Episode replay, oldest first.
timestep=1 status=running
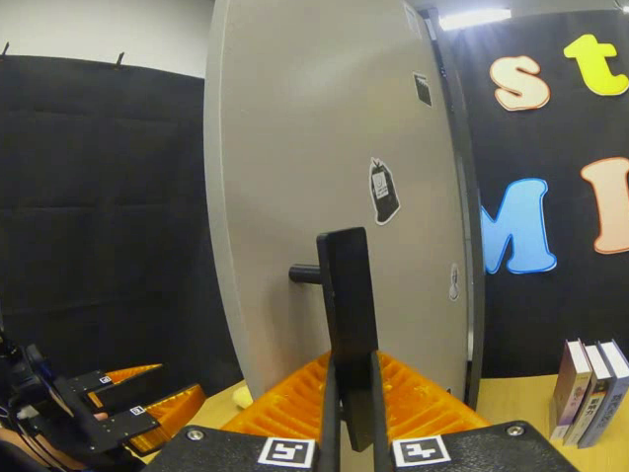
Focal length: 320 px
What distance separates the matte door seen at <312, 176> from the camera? roughly 17.0 centimeters
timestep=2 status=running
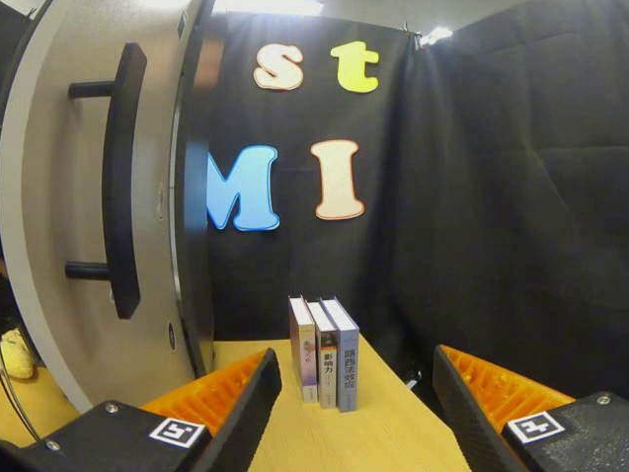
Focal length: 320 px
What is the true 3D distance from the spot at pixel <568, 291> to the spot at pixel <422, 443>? roughly 47.7 centimeters
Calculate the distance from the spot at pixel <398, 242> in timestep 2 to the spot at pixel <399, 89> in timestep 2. roughly 66.1 centimeters
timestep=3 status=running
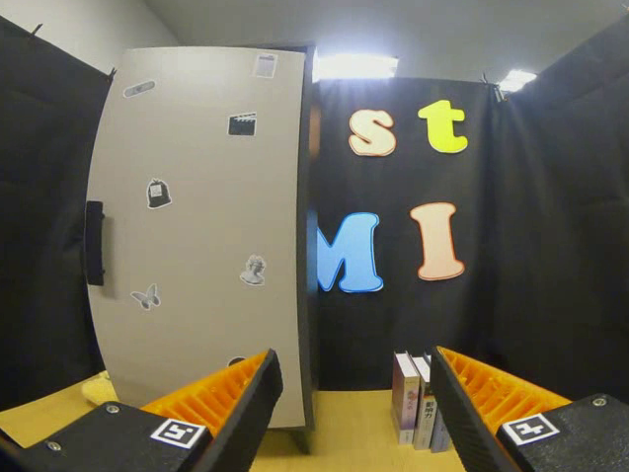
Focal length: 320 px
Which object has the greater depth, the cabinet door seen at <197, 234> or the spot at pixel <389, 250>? the spot at pixel <389, 250>
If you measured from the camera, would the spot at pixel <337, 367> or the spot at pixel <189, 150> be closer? the spot at pixel <189, 150>
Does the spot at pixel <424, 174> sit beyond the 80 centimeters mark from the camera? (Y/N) Y
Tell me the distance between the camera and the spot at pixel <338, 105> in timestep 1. roughly 18.9 centimeters
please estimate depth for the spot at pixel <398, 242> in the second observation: roughly 104.9 centimeters
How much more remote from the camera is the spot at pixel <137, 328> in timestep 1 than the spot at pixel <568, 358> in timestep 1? roughly 49.1 centimeters
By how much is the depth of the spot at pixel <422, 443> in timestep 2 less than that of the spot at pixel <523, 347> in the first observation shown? 32.0 centimeters
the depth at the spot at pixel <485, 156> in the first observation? roughly 85.4 centimeters
